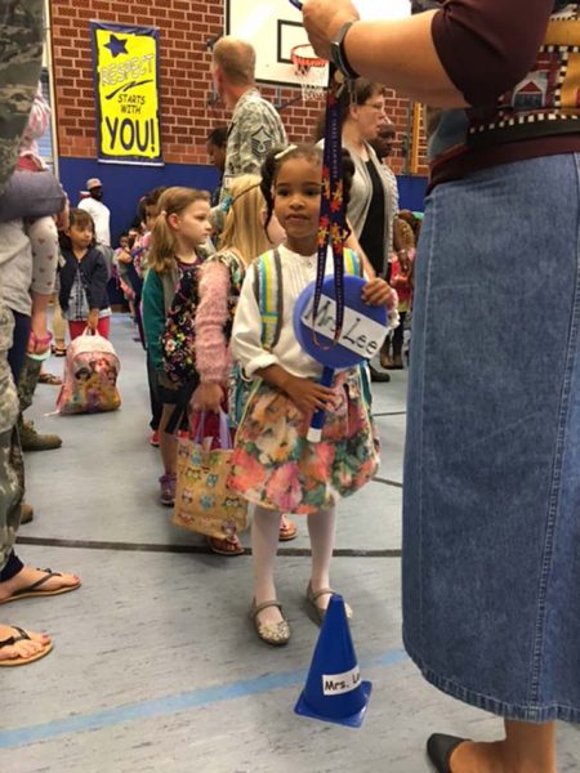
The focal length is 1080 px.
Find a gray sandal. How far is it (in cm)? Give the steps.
Position in the image: (270, 628)
Opposite edges: (254, 599), (282, 646)
Size in the image = √((282 − 254)² + (646 − 599)²) = 55 px
Actual size ≈ 12.9 cm
Distance from the camera = focal length × actual size / size in the image = 1080 × 12.9 / 55 = 253.3 cm
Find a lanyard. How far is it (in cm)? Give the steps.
Position in the image: (333, 206)
Opposite edges: (333, 67), (335, 343)
Size in the image = √((335 − 333)² + (343 − 67)²) = 276 px
Actual size ≈ 49.8 cm
Distance from the camera = focal length × actual size / size in the image = 1080 × 49.8 / 276 = 194.9 cm
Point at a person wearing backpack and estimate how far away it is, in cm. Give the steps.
Position in the image: (294, 397)
Opposite edges: (286, 640), (294, 146)
Size in the image = √((294 − 286)² + (640 − 146)²) = 494 px
Actual size ≈ 115.0 cm
Distance from the camera = focal length × actual size / size in the image = 1080 × 115.0 / 494 = 251.4 cm
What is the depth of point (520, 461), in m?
1.791
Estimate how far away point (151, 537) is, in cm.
313.3
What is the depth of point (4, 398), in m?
2.239
